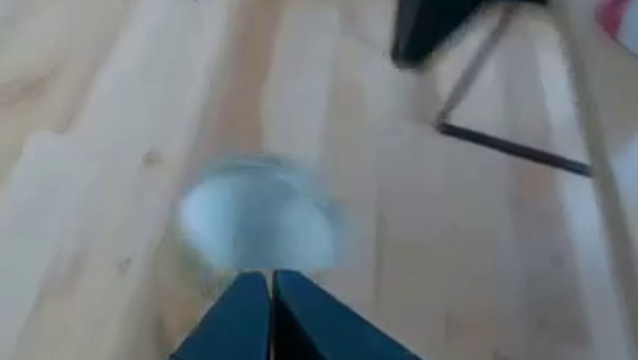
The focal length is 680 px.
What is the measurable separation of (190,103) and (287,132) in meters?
0.069

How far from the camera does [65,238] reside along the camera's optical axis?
0.349m

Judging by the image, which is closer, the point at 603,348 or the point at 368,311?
the point at 368,311

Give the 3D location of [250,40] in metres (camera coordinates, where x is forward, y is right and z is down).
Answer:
(0.510, -0.054, -0.105)

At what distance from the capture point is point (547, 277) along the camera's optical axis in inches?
17.73

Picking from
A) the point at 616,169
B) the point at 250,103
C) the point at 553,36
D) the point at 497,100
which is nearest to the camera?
the point at 616,169

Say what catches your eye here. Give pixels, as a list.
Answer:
- can (258,211)

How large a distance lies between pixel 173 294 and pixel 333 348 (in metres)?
0.286

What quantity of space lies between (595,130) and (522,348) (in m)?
0.152

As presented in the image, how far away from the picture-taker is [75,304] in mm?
328

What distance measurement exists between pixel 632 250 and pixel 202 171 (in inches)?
9.40

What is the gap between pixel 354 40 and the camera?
1.806ft

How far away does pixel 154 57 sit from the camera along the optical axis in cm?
46.4

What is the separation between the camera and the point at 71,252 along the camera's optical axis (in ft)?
1.132

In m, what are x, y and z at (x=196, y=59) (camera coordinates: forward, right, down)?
(0.477, -0.089, -0.087)

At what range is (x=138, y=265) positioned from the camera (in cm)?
35.4

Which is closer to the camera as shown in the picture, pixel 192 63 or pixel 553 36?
pixel 192 63

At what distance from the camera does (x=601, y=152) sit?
301mm
